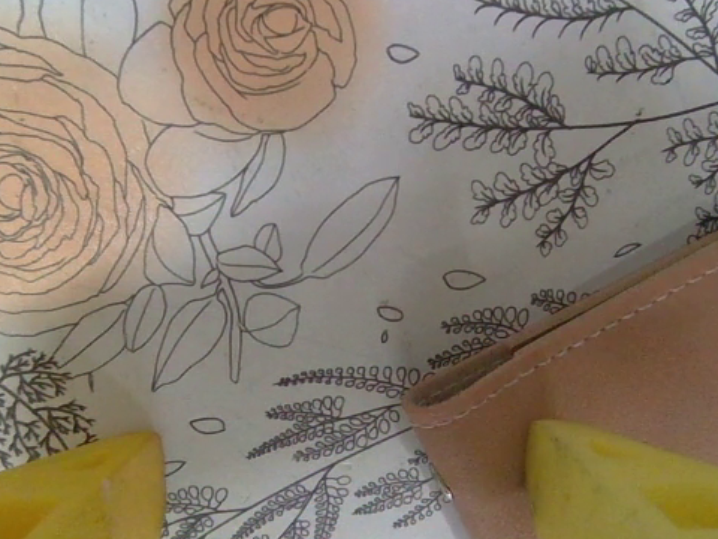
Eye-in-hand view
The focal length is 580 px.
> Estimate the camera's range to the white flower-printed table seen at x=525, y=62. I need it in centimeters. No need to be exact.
The depth is 9 cm.
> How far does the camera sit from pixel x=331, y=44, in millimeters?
Somewhere near 83 mm.
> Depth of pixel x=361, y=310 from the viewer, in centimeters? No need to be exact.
9 cm from the camera.
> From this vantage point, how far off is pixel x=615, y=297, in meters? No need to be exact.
The depth is 0.09 m.
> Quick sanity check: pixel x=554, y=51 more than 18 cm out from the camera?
No.
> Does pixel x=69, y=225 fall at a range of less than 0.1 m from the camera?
Yes.
